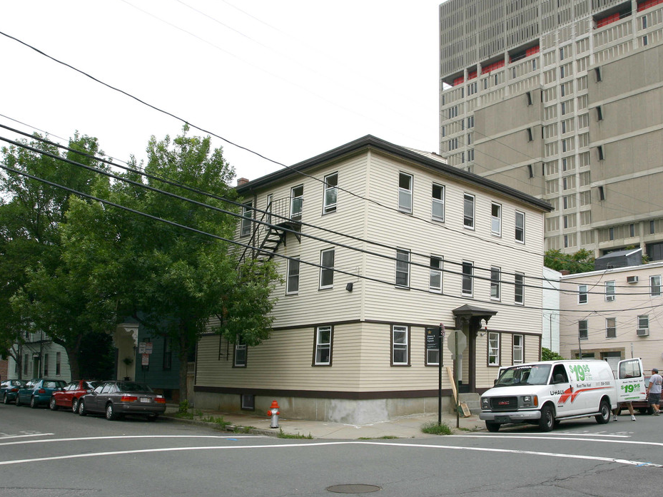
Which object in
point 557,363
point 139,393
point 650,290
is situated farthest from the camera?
point 650,290

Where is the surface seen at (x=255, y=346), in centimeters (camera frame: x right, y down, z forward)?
(-299, 383, 2586)

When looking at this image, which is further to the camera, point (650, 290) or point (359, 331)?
point (650, 290)

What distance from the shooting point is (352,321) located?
22.7m

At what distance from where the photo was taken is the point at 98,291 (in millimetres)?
23052

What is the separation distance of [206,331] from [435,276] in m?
10.9

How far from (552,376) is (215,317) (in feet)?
50.2

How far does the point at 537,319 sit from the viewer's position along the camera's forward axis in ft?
98.3

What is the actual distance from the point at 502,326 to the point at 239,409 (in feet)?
38.2

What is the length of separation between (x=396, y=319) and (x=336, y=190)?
5351 mm

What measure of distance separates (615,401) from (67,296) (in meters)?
20.9

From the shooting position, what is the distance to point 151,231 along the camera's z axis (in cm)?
2387

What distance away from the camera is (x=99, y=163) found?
32769 millimetres

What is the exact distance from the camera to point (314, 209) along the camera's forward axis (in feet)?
83.9

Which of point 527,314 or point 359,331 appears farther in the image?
point 527,314

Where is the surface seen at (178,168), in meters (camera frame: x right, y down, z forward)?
(-5.78, -3.03, 25.04)

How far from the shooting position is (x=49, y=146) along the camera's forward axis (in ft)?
109

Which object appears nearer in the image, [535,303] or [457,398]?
[457,398]

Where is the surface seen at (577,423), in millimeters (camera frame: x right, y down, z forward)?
(8035, 5722, 21340)

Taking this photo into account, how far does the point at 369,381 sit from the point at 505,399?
16.5 ft

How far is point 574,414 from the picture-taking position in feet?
63.7

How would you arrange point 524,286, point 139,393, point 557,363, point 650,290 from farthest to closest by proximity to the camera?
point 650,290 → point 524,286 → point 139,393 → point 557,363

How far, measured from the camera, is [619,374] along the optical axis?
22.5 metres
